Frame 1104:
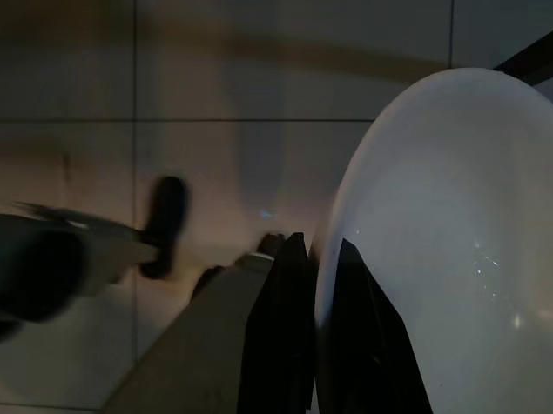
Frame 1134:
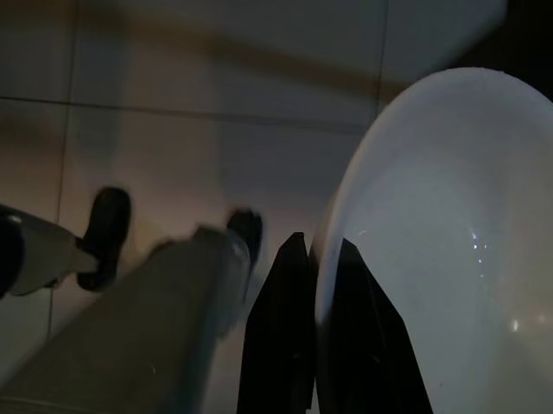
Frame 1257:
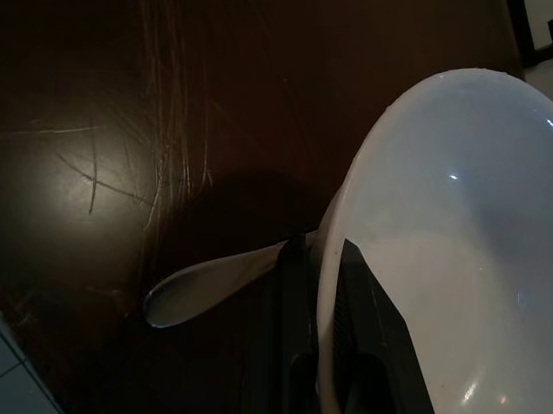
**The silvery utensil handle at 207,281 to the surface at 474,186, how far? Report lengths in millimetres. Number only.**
109

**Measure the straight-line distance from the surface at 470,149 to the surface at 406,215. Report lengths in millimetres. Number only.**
35

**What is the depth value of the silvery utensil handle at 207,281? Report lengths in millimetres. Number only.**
110

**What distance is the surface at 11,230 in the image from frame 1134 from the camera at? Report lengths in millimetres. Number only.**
358

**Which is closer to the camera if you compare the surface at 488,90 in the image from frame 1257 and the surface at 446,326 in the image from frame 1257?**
surface at 488,90 in the image from frame 1257

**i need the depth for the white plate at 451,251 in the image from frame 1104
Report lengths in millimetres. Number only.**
140

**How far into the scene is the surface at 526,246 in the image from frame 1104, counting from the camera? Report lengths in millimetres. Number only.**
147

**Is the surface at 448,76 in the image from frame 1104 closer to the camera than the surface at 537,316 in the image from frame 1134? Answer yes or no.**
yes

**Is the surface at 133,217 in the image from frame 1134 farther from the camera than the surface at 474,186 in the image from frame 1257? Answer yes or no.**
yes

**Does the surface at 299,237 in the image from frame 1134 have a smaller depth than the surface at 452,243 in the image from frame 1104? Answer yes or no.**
yes

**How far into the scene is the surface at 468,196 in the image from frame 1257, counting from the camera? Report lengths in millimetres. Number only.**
140

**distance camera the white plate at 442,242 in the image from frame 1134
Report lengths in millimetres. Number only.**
137

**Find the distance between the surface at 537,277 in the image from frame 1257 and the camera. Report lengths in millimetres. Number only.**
143

